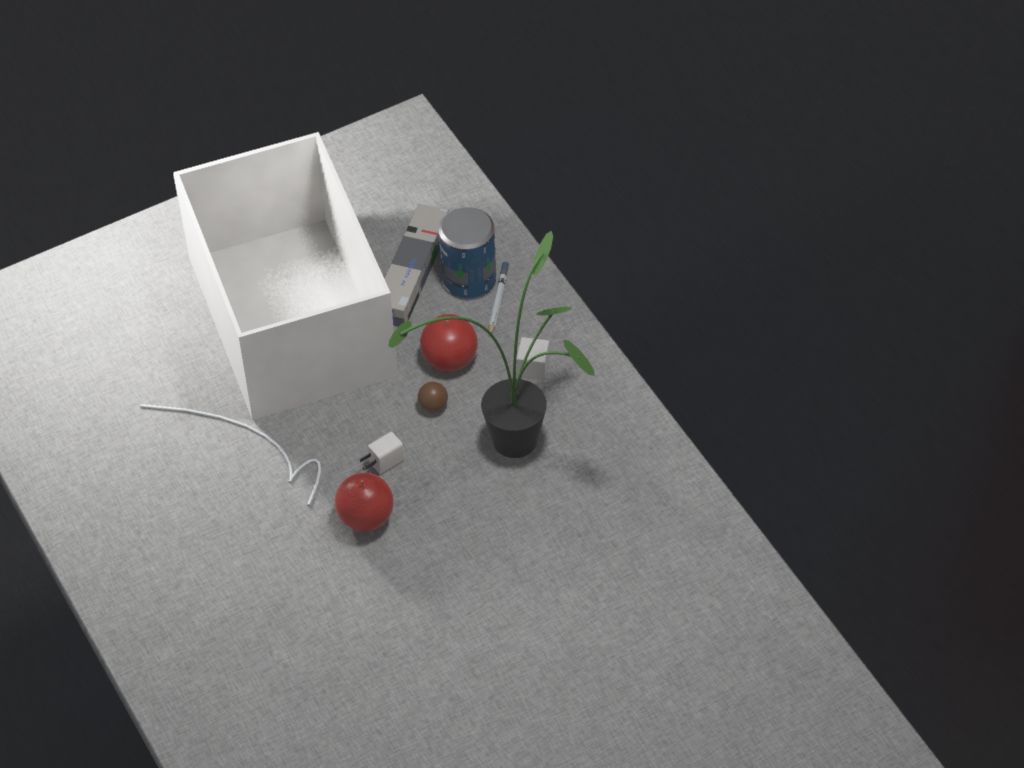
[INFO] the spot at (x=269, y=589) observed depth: 3.15 metres
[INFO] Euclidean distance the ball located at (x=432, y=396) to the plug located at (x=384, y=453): 0.11 metres
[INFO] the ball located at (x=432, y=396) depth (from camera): 3.28 metres
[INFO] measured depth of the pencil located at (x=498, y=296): 3.42 metres
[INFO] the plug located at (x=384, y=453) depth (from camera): 3.23 metres
